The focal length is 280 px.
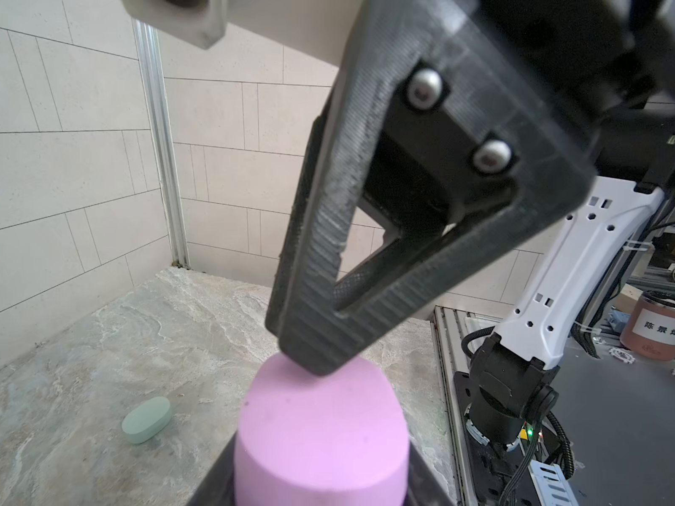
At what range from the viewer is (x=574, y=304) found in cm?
33.1

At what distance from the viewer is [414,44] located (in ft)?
0.20

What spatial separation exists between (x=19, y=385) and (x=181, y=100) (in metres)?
0.60

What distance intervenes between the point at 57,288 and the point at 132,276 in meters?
0.16

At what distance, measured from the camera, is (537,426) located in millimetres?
354

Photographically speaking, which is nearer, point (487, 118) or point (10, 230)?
point (487, 118)

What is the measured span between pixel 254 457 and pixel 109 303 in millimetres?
733

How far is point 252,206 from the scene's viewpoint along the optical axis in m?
0.73

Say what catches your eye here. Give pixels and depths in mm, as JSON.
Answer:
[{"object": "closed mint case", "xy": [147, 420], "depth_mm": 361}]

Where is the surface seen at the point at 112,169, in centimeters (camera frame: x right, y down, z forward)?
(-48.3, -16.6, 58.2)

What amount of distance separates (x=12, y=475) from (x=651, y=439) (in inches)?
34.14

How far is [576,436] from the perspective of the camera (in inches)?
17.11

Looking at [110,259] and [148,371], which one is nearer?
[148,371]

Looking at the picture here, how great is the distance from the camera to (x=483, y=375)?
15.01 inches

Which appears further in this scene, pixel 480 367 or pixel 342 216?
pixel 480 367

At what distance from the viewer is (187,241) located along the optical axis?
818mm

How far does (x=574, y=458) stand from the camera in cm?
40.3

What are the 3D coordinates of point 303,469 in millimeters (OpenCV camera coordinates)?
(-7, 44, 59)
